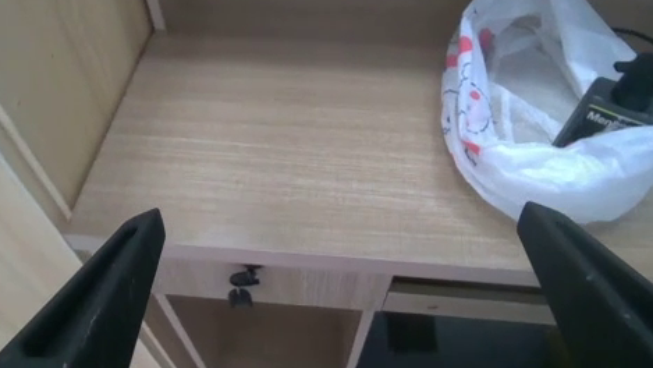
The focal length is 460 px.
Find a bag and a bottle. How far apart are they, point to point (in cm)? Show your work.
Bag: at (533, 46), depth: about 57.3 cm
Bottle: at (623, 105), depth: about 38.8 cm
Gap across the image: about 13.1 cm
Depth gap = 57.3 - 38.8 = 18.5 cm
Straight-line distance = sqrt(gap across the image^2 + depth gap^2) = sqrt(13.1^2 + 18.5^2) = 22.7 cm
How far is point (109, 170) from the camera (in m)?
0.461
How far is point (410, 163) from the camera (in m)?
0.476
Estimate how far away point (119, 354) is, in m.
0.098
